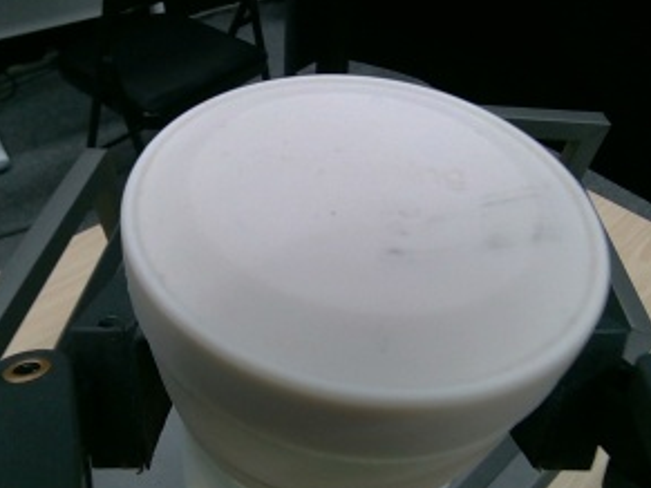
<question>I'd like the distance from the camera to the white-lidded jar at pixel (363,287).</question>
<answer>5.7 cm.</answer>
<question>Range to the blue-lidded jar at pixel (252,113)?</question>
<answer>Blue-lidded jar not found.</answer>
